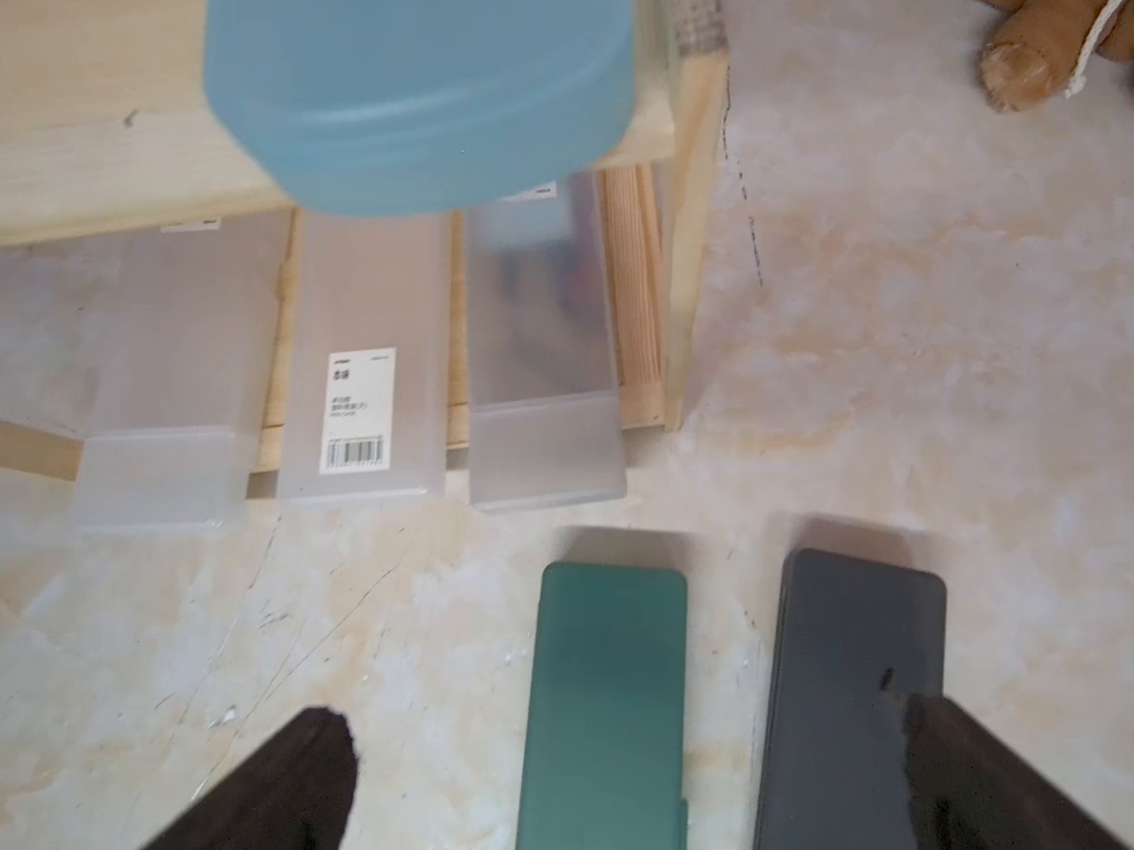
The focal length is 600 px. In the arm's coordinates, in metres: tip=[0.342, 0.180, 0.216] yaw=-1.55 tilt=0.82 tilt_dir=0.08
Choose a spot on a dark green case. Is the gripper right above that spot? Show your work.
Dark green case: pixel (598, 846)
Going straight down, the gripper lands at: (647, 686)
Offset right in the image ≈ -0.022 m
Offset up in the image ≈ -0.058 m
Image right, in the arm's axes = (cos(yaw), sin(yaw)) = (cos(-1.55), sin(-1.55)) = (0.021, -1.000)
Image up, in the arm's axes = (-sin(yaw), cos(yaw)) = (1.000, 0.021)
Move = offset right × image right + offset up × image up = -0.022 × (0.021, -1.000) + (-0.058) × (1.000, 0.021) = (-0.058, 0.021) m
Target = tip + move = (0.342, 0.180) + (-0.058, 0.021) = (0.284, 0.201) m
Length of the move = √((-0.058)² + 0.021²) = 0.062 m
Lined up (within 0.02 m)? 0.062 ≥ 0.02, so no
